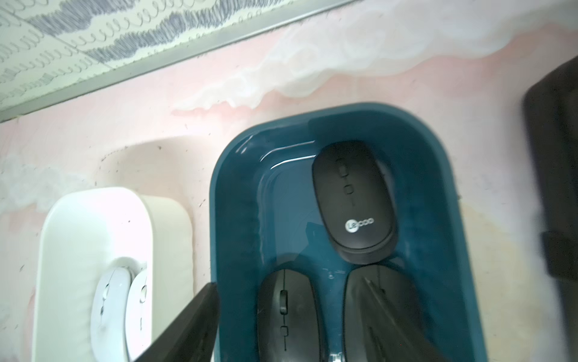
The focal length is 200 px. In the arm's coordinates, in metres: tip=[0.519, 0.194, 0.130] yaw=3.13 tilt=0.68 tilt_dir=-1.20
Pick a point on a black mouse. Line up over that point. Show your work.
Black mouse: pixel (352, 194)
Going straight down, the gripper lands at: (318, 252)
Offset right in the image ≈ 0.032 m
Offset up in the image ≈ 0.048 m
Image right, in the arm's axes = (cos(yaw), sin(yaw)) = (cos(3.13), sin(3.13)) = (-1.000, 0.012)
Image up, in the arm's axes = (-sin(yaw), cos(yaw)) = (-0.012, -1.000)
Move = offset right × image right + offset up × image up = 0.032 × (-1.000, 0.012) + 0.048 × (-0.012, -1.000) = (-0.033, -0.048) m
Goal = tip + move = (0.519, 0.194) + (-0.033, -0.048) = (0.486, 0.146) m
Length of the move = √((-0.033)² + (-0.048)²) = 0.058 m
Lined up to begin with (within 0.02 m)? 0.058 ≥ 0.02, so no
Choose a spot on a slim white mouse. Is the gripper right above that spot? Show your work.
Slim white mouse: pixel (109, 302)
Going straight down, the gripper lands at: (318, 252)
Offset right in the image ≈ -0.242 m
Offset up in the image ≈ -0.064 m
Image right, in the arm's axes = (cos(yaw), sin(yaw)) = (cos(3.13), sin(3.13)) = (-1.000, 0.012)
Image up, in the arm's axes = (-sin(yaw), cos(yaw)) = (-0.012, -1.000)
Move = offset right × image right + offset up × image up = -0.242 × (-1.000, 0.012) + (-0.064) × (-0.012, -1.000) = (0.243, 0.061) m
Goal = tip + move = (0.519, 0.194) + (0.243, 0.061) = (0.762, 0.255) m
Length of the move = √(0.243² + 0.061²) = 0.251 m
Lined up (within 0.02 m)? 0.251 ≥ 0.02, so no
